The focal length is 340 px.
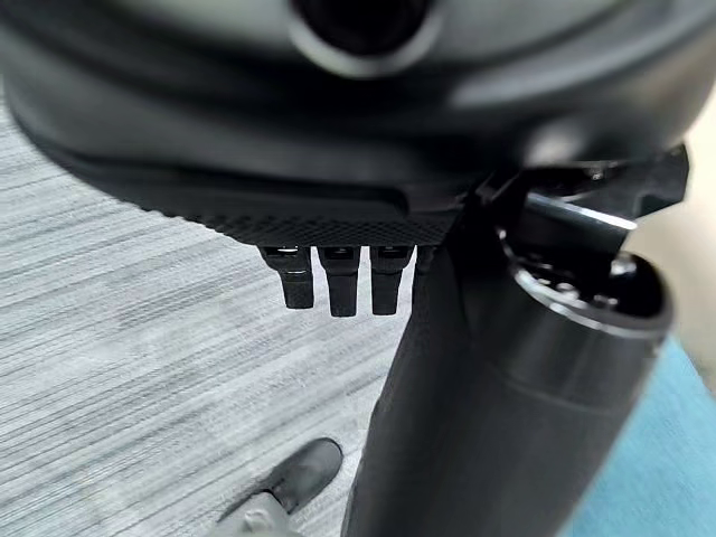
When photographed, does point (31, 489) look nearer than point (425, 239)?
No

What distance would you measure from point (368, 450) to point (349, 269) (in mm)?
76

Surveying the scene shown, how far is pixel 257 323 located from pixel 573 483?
0.583 m

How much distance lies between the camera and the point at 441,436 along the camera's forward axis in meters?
0.068

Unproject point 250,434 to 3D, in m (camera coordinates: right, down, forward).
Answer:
(-0.201, 0.247, 0.550)

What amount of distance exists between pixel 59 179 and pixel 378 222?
77.4cm

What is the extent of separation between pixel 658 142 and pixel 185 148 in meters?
0.076

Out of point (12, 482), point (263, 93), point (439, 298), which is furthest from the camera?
point (12, 482)

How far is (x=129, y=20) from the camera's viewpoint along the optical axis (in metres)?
0.041

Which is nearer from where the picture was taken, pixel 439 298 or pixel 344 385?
pixel 439 298

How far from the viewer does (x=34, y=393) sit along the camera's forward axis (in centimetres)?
51.3

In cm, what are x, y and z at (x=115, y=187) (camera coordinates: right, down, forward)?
(-4.7, -1.7, 6.2)

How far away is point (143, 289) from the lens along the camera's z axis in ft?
1.886

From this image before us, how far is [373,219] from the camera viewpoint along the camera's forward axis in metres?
0.074

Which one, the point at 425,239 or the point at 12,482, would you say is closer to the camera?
the point at 425,239

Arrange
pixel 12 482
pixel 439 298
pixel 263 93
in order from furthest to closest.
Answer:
pixel 12 482
pixel 439 298
pixel 263 93

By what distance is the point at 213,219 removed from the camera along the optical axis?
7.5 centimetres

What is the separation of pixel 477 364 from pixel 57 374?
70.2cm

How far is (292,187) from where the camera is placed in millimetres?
62

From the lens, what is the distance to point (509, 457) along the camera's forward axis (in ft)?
0.200

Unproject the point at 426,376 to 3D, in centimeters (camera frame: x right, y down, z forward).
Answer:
(1.1, 2.0, 7.0)

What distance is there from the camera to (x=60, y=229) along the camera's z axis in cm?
57.5
